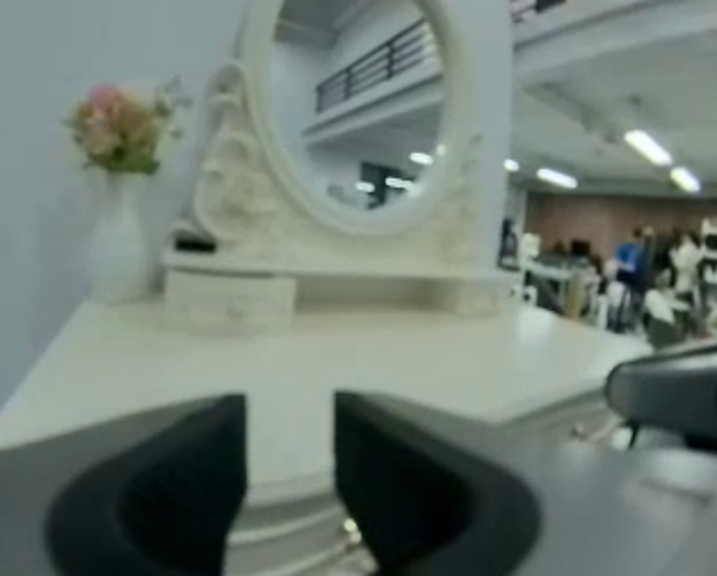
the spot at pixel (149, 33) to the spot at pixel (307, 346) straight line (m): 0.58
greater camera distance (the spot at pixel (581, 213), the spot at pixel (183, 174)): spot at pixel (581, 213)
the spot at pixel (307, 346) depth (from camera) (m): 0.44
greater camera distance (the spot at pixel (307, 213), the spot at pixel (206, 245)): spot at pixel (307, 213)
